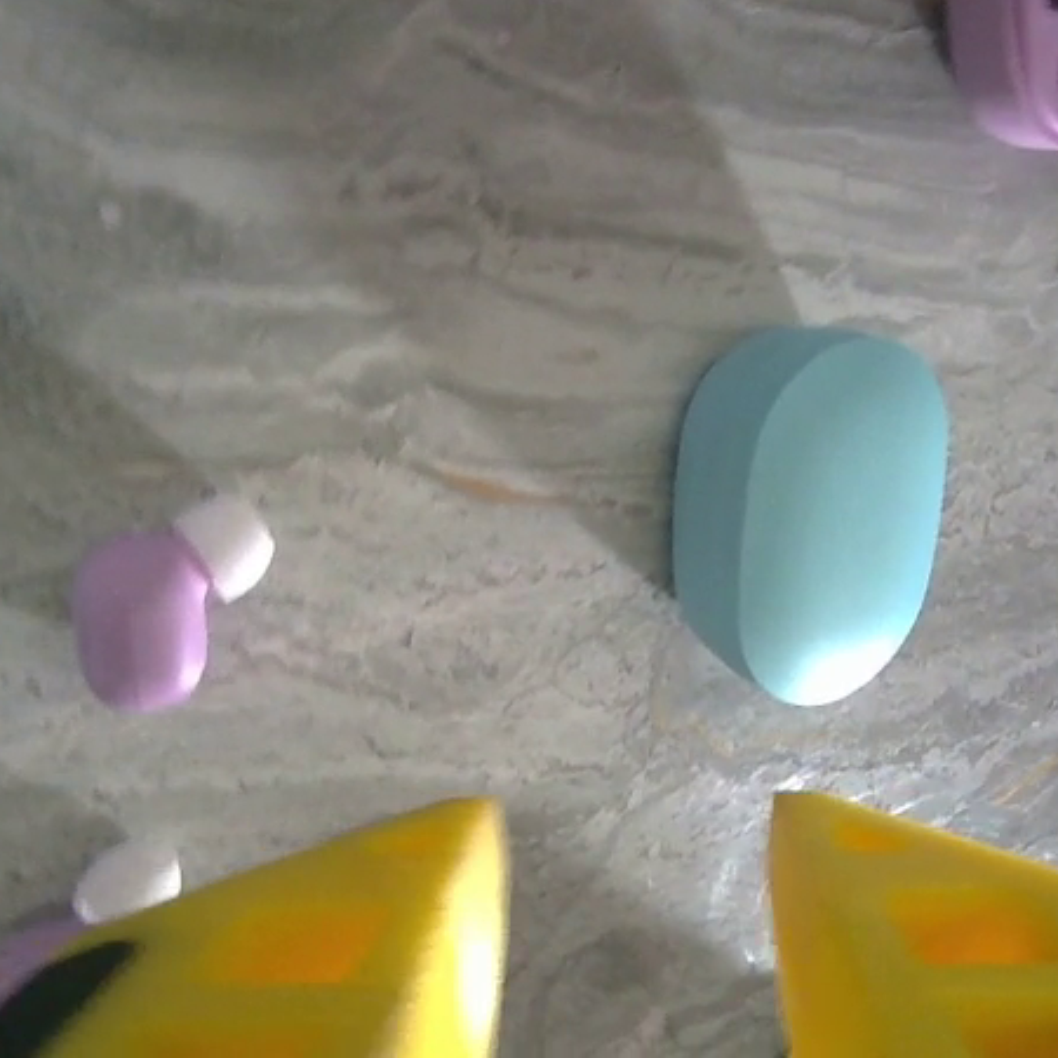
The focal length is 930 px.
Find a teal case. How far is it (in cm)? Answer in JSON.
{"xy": [817, 433], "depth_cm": 13.1}
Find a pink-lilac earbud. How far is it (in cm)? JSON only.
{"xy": [142, 586], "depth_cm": 10.9}
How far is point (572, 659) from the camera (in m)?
0.153
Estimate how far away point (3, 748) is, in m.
0.114
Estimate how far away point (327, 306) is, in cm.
11.9
